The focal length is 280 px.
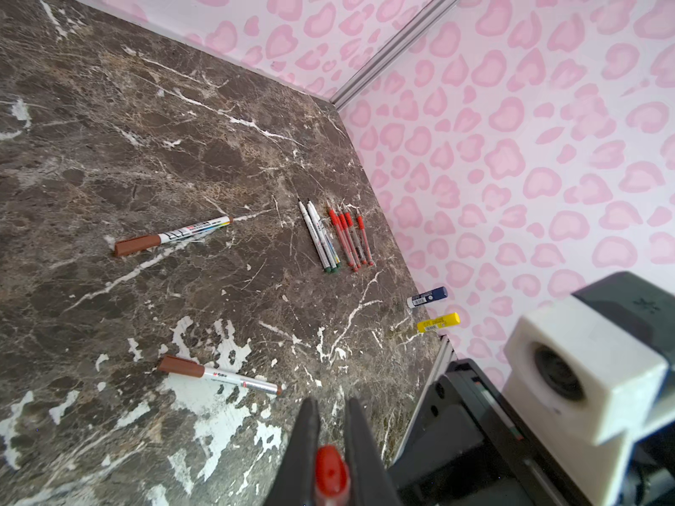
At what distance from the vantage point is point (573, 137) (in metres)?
0.630

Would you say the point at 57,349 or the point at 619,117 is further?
the point at 619,117

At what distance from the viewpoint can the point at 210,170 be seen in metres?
0.387

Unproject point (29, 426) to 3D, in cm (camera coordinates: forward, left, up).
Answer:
(18.8, 21.2, -11.2)

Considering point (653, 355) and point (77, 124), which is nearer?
point (653, 355)

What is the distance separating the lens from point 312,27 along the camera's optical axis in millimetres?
578

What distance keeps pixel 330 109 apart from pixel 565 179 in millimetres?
589

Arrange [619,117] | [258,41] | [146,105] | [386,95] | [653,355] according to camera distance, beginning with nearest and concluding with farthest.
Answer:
1. [653,355]
2. [146,105]
3. [258,41]
4. [619,117]
5. [386,95]

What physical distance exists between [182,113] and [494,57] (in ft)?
2.243

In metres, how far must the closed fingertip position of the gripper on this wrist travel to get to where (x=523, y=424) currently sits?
0.110

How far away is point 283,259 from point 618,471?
1.263 feet

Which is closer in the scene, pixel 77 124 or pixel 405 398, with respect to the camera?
pixel 77 124

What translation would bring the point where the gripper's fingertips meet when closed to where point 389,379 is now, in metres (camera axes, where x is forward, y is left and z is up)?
(0.444, -0.100, -0.172)

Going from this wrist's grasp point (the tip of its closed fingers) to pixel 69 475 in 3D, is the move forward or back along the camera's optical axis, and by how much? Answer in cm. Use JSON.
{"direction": "forward", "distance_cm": 10.1}

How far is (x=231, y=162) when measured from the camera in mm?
422

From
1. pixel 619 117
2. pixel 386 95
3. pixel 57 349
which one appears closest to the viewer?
pixel 57 349

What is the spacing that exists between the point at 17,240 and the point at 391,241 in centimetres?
69.0

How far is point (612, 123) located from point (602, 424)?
0.764 meters

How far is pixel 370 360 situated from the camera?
20.29 inches

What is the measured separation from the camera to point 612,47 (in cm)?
57.5

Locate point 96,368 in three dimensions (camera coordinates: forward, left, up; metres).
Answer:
(0.226, 0.197, -0.088)

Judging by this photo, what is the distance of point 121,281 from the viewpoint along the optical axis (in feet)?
0.852

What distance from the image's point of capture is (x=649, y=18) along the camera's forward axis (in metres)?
0.545

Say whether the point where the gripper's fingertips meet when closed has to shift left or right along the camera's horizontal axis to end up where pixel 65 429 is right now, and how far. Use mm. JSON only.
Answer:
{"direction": "left", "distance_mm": 195}

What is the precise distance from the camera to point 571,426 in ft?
0.310

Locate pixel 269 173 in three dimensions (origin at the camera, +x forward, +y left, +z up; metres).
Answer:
(0.482, 0.117, 0.126)

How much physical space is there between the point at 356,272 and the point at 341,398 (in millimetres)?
232
